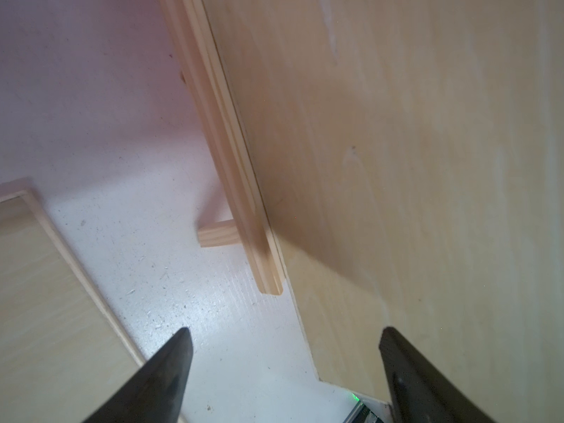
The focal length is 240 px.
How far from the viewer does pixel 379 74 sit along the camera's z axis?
8.0 centimetres

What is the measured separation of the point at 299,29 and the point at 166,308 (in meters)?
0.192

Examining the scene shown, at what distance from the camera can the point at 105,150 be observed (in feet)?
0.512

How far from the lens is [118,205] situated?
0.532 feet

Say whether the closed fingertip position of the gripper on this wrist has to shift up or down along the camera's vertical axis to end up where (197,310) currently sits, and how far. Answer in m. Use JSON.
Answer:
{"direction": "down", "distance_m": 0.028}

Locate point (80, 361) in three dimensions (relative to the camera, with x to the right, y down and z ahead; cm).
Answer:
(-13.0, 9.1, 15.6)

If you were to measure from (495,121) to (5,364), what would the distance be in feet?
0.838

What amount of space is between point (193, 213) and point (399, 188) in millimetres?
153

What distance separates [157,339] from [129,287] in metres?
0.045

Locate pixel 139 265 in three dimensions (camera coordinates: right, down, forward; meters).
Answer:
(-0.103, 0.036, 0.173)

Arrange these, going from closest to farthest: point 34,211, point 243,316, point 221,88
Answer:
point 221,88, point 34,211, point 243,316

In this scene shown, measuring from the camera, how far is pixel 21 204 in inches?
5.30

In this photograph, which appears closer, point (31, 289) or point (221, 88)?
point (221, 88)

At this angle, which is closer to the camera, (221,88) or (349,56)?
(349,56)

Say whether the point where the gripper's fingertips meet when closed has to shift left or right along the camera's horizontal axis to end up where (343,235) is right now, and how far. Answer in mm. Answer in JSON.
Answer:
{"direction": "right", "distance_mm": 27}

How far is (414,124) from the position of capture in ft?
0.268

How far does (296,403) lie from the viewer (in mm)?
273

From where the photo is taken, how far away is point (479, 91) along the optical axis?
71 mm

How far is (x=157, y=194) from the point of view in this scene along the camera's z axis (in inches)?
6.88

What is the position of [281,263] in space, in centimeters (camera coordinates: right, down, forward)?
(0.0, 2.7, 13.1)

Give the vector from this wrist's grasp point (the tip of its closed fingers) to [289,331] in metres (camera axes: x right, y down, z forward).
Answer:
(0.007, 0.072, 0.162)

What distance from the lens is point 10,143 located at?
0.435ft

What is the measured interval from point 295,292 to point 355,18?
12.1 centimetres

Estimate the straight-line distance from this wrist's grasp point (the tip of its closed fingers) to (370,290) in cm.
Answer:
4.8

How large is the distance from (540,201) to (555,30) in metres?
0.046

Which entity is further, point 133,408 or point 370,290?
point 370,290

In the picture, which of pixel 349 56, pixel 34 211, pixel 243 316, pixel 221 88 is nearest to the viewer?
pixel 349 56
